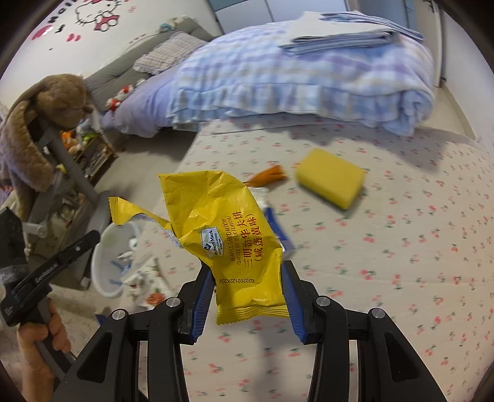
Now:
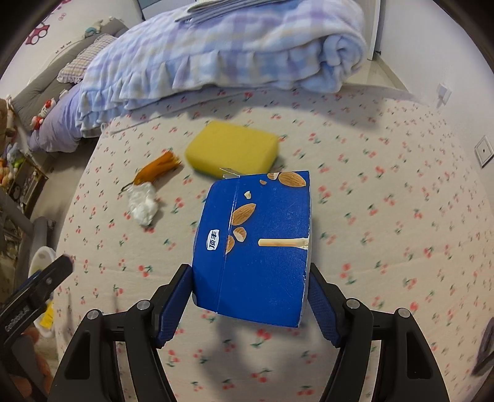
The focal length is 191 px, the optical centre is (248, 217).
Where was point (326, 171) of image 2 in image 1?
[394, 203]
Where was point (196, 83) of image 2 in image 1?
[301, 110]
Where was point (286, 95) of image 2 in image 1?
[369, 131]
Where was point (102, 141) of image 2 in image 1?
[202, 138]
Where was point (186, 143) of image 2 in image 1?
[289, 160]
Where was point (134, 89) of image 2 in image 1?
[240, 100]
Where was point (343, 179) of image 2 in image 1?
[405, 212]
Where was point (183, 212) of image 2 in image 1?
[288, 216]
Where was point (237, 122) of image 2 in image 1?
[331, 151]
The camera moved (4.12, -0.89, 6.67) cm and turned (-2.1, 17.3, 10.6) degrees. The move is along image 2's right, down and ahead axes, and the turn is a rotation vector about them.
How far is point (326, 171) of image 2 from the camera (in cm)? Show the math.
In image 1: (394, 203)
Lens distortion: too large to triangulate
Depth ≈ 18.9 cm
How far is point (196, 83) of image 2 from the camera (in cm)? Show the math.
In image 1: (301, 110)
Lens distortion: too large to triangulate
Depth ≈ 20.4 cm
